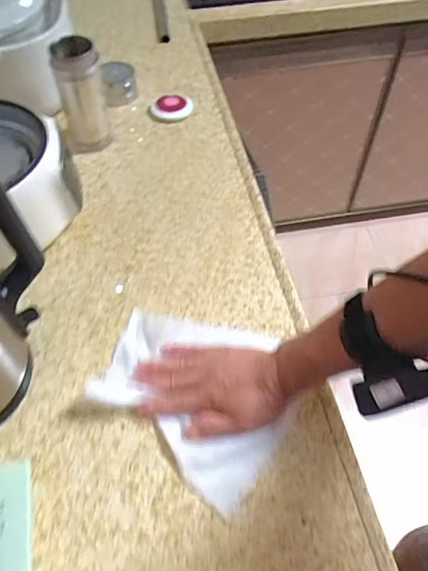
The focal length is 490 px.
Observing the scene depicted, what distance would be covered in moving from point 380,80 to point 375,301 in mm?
972

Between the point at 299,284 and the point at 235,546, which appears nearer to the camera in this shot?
the point at 235,546

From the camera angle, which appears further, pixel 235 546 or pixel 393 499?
pixel 393 499

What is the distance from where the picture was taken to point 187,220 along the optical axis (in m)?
0.69

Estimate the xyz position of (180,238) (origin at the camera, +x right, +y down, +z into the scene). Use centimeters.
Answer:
(-4.7, -6.6, 67.5)

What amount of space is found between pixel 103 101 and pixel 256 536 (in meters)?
0.65

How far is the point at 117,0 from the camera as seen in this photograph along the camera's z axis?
1048mm

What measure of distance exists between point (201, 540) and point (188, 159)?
52.6 centimetres

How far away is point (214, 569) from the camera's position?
45.2cm

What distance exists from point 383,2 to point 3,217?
3.244 feet

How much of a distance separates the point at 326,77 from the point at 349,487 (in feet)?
3.26

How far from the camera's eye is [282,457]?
0.50 m

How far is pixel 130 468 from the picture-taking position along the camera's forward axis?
1.645 ft

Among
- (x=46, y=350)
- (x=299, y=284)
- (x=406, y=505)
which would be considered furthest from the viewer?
(x=299, y=284)

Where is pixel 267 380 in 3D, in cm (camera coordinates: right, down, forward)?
(5.4, 9.6, 50.5)

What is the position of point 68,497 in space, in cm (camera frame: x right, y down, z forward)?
(-14.2, 20.6, 48.3)

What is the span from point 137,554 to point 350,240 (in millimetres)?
1353

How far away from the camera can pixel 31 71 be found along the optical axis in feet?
2.27

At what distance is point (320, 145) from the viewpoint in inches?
53.70

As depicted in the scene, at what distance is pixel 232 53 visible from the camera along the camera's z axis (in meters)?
1.09

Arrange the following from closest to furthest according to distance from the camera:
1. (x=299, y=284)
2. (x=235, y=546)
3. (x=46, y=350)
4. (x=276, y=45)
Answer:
1. (x=235, y=546)
2. (x=46, y=350)
3. (x=276, y=45)
4. (x=299, y=284)

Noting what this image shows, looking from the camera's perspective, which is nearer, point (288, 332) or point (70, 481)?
point (70, 481)

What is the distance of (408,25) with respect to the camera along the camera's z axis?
42.83 inches
